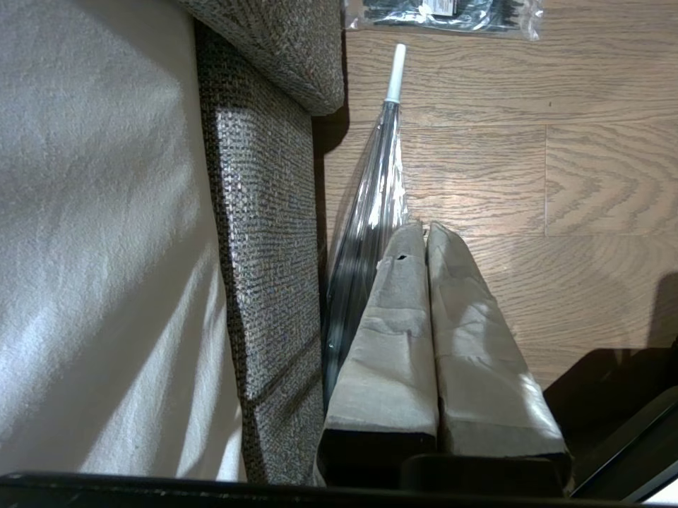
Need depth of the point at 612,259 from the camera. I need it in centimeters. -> 52.0 centimeters, roughly.
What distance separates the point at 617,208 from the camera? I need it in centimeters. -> Roughly 51.6 centimeters from the viewpoint.
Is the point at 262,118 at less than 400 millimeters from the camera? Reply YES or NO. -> YES
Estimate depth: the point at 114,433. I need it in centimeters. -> Roughly 15.3 centimeters.
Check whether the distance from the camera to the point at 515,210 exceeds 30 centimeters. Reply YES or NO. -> YES
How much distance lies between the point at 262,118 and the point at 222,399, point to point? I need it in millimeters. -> 163 millimeters or so.
